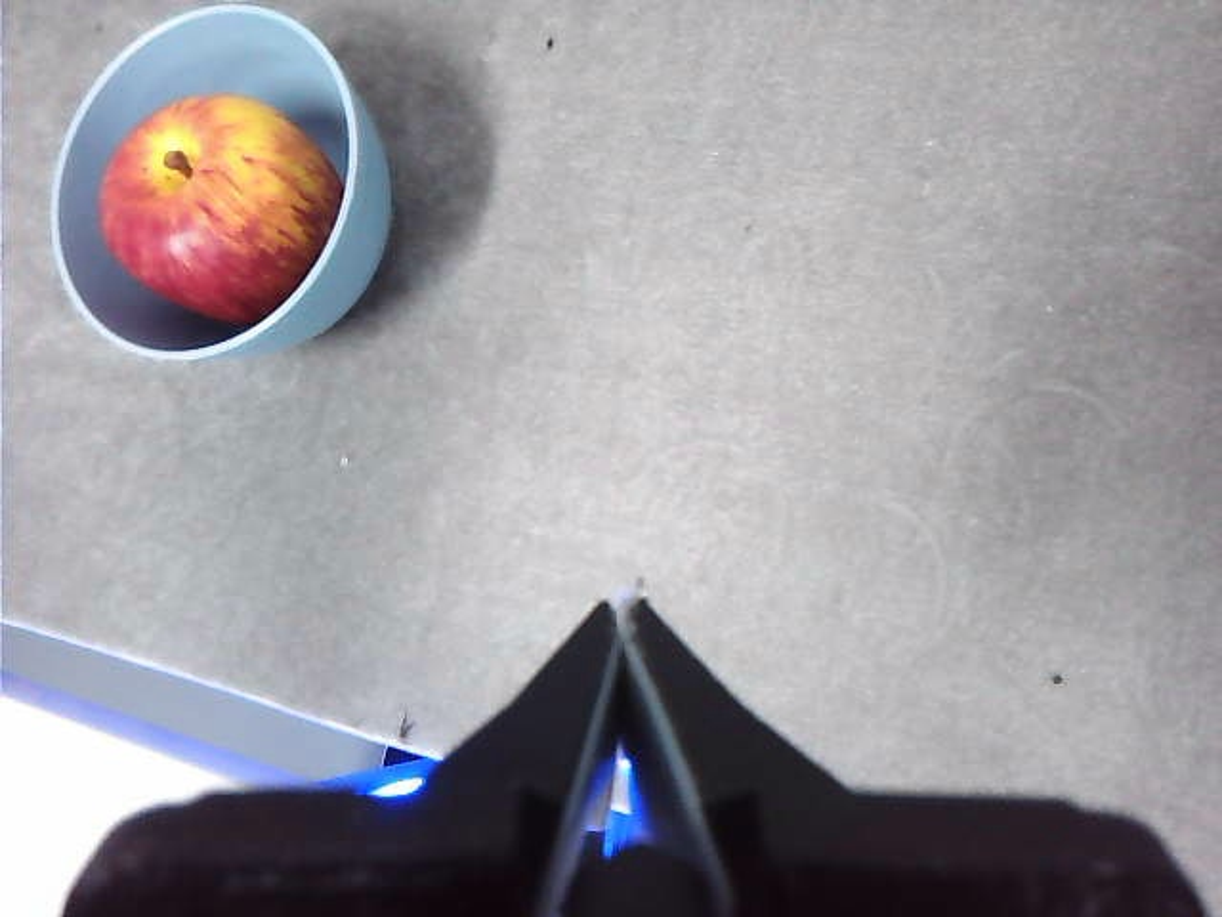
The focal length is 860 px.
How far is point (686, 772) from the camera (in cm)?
8.2
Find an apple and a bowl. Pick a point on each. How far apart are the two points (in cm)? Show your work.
Apple: at (220, 209), depth ≈ 27.2 cm
Bowl: at (359, 213), depth ≈ 27.5 cm
Gap in the image plane ≈ 4.3 cm
Depth gap = 27.5 - 27.2 = 0.3 cm
Total distance = √(gap in the image plane² + depth gap²) = √(4.3² + 0.3²) = 4.3 cm
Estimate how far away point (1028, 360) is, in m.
0.261
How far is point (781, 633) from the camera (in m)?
0.272
